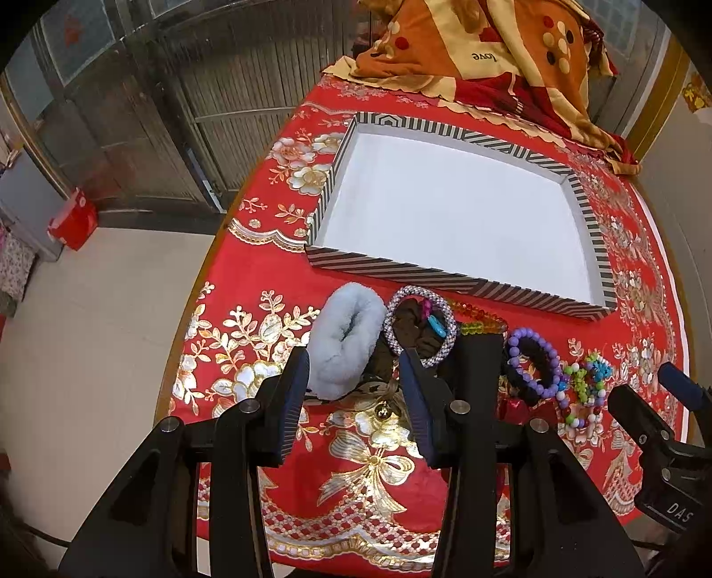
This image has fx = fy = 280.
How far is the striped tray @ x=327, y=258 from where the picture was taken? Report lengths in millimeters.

227 millimeters.

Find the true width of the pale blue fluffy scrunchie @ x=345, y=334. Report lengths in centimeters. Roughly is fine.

4 centimeters.

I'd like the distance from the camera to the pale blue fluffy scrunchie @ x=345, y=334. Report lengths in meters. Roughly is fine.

0.17 meters.

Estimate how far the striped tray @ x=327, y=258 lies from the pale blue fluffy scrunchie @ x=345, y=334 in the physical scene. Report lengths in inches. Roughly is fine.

3 inches.

